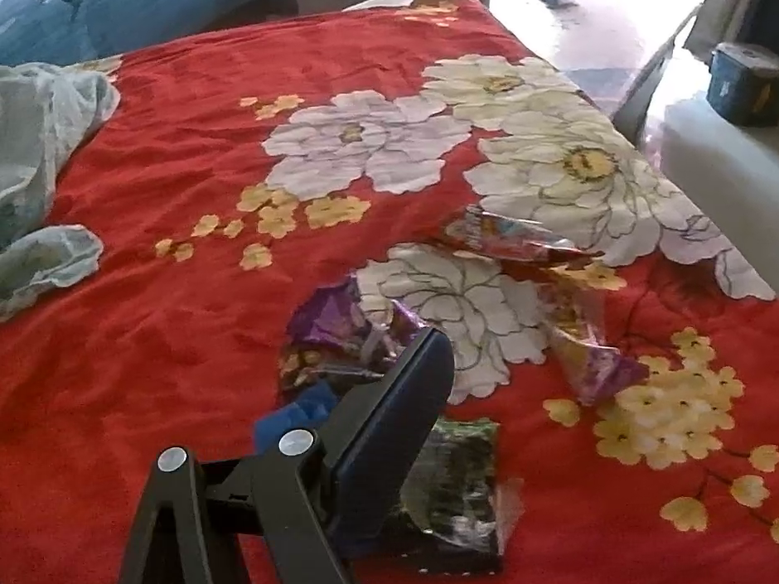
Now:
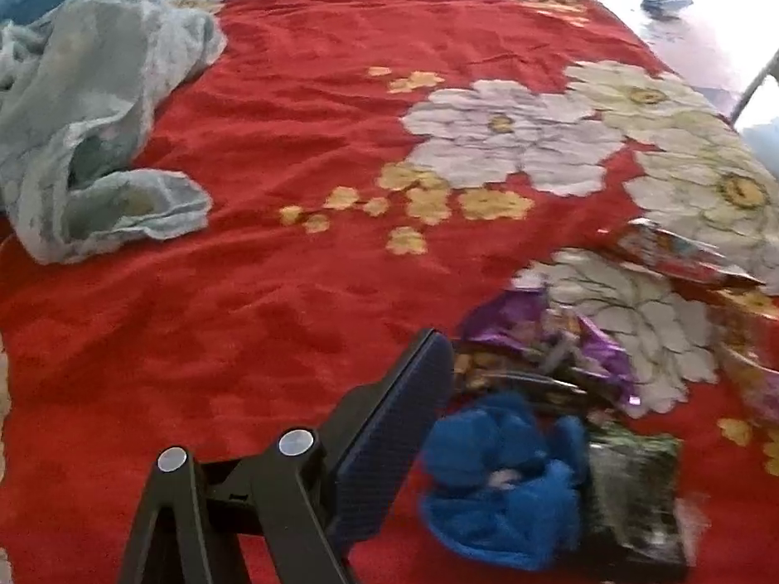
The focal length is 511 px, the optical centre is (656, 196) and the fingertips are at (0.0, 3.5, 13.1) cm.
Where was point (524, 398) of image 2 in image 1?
[337, 390]
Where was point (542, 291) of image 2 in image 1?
[348, 285]
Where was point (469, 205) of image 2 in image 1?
[313, 215]
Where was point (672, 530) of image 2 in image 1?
[486, 517]
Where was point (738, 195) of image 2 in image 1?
[585, 168]
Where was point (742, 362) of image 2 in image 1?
[563, 338]
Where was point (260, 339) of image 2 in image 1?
[138, 361]
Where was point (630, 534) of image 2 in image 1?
[434, 521]
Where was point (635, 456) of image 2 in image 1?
[442, 441]
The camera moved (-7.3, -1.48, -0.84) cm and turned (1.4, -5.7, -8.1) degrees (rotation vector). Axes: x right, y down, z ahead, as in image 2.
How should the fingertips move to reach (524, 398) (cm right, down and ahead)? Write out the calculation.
Same point in image 1: (337, 390)
Lens distortion: too large to triangulate
Depth ≈ 19.1 cm
Right of the camera ≈ -5.3 cm
Down from the camera ≈ 8.2 cm
From the fingertips = (right, down, depth) − fingertips = (-5.3, 8.2, 19.1) − (0.0, 3.5, 13.1) = (-5.3, 4.7, 6.0) cm
Between the fingers? no
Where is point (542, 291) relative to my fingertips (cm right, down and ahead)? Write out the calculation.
Same point in image 1: (348, 285)
Lens distortion: too large to triangulate
Depth ≈ 21.6 cm
Right of the camera ≈ -5.0 cm
Down from the camera ≈ 4.1 cm
From the fingertips = (right, down, depth) − fingertips = (-5.0, 4.1, 21.6) − (0.0, 3.5, 13.1) = (-5.0, 0.6, 8.5) cm
Between the fingers? no
